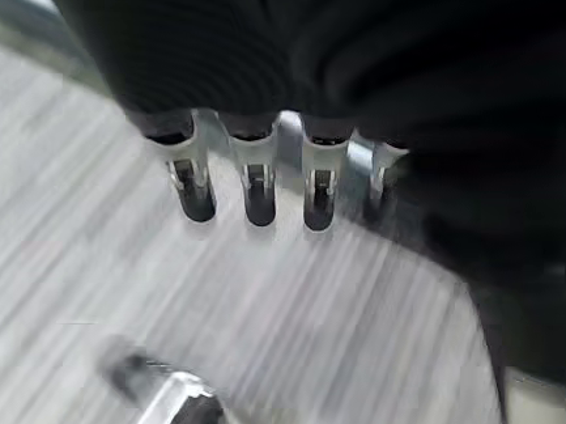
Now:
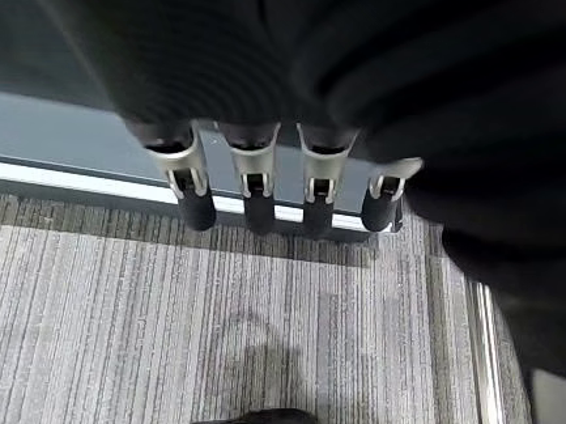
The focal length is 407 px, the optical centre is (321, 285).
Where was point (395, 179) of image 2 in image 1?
on the gripper
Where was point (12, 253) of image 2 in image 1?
hidden
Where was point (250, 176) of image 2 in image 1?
on the gripper
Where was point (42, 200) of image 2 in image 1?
hidden
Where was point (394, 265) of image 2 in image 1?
hidden
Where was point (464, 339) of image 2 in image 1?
hidden
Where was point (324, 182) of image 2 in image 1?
on the gripper
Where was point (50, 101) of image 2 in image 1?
hidden
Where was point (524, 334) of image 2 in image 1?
on the gripper
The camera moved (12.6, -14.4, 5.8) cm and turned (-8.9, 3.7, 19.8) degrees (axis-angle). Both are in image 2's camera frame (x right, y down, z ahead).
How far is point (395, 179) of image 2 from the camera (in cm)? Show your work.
In image 1: it moves with the camera, so can't triangulate
Depth by eye ≈ 13.9 cm
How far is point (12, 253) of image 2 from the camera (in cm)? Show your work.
In image 1: hidden, so can't triangulate
Depth by eye ≈ 54.7 cm
